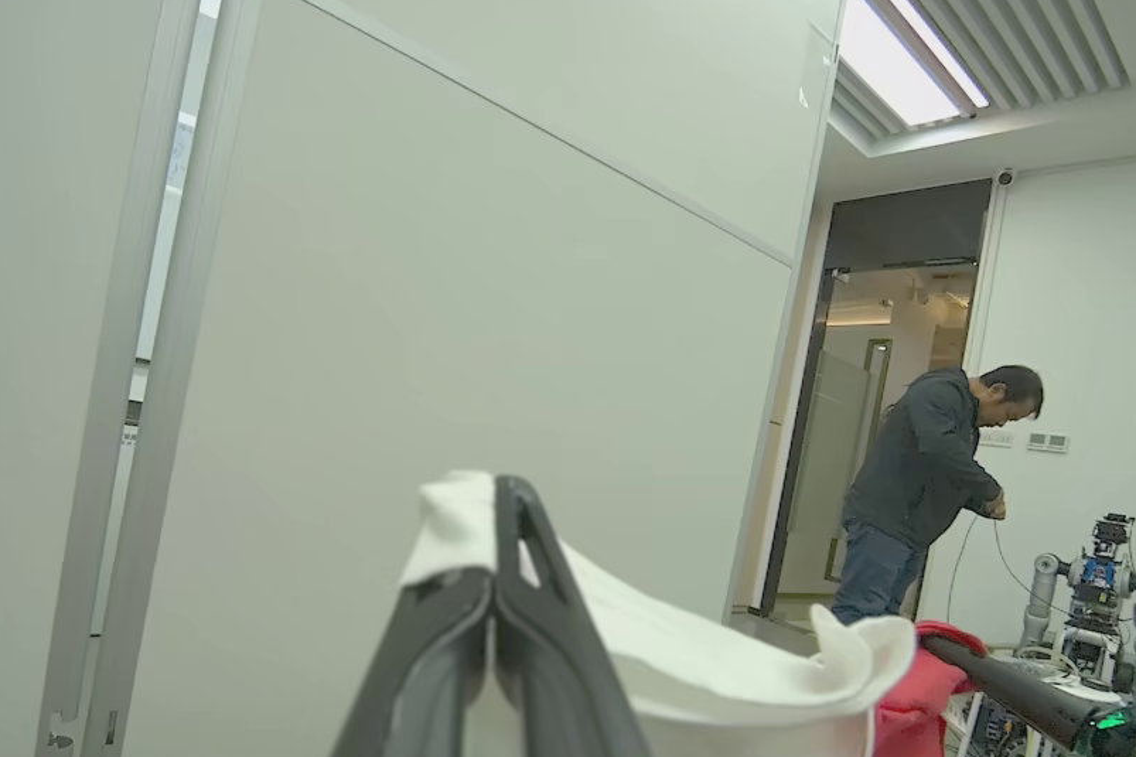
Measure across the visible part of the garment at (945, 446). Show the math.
Real size ≈ 59.7 cm
Edge pixels: (902, 540), (971, 392)
Apparent size = √((971 − 902)² + (540 − 392)²) = 163 px
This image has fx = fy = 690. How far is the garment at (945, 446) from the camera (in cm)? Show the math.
Depth = focal length × real size ÷ apparent size = 690 × 59.7 ÷ 163 = 252.7 cm
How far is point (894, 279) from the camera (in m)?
3.866
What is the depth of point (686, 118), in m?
1.095
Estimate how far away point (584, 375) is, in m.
1.023
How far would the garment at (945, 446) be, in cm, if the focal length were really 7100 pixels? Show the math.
Depth = focal length × real size ÷ apparent size = 7100 × 59.7 ÷ 163 = 2600.4 cm
